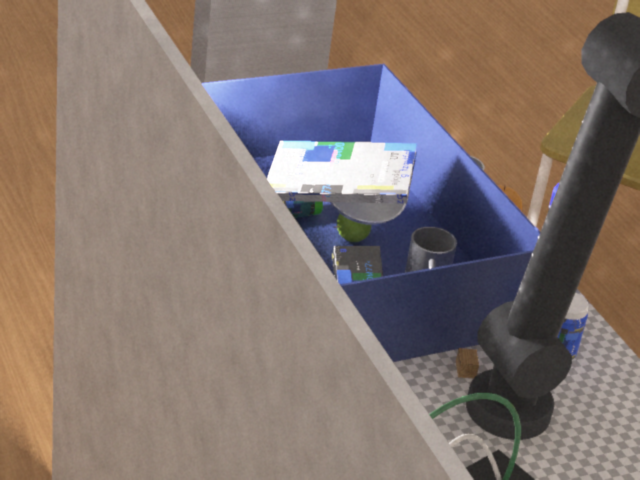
Query: Okay, how far behind the book at (343, 171) does point (21, 9) sit (m)?
Result: 2.46m more distance.
Query: Work out how far point (386, 323) is from the camera's viewpoint. (in m)
Result: Around 2.11m.
Query: Give me the direct distance from the block at (467, 363) to point (448, 67). (in m)
Result: Somewhere around 2.78m.
Query: how far apart the book at (343, 171) and point (529, 352)
(in m)
Result: Close to 0.51m.
Query: Depth order question: does point (257, 383) come after the block at (467, 363) going away from the camera? True or false?
Result: false
Query: For this image, determine the depth of point (318, 168). (in m)
Result: I'd say 2.34m.
Query: Find the depth of point (402, 218). (in m)
Result: 2.50m.
Query: Can you tell me which is farther away, point (448, 67) or point (529, 352)?
Result: That would be point (448, 67).
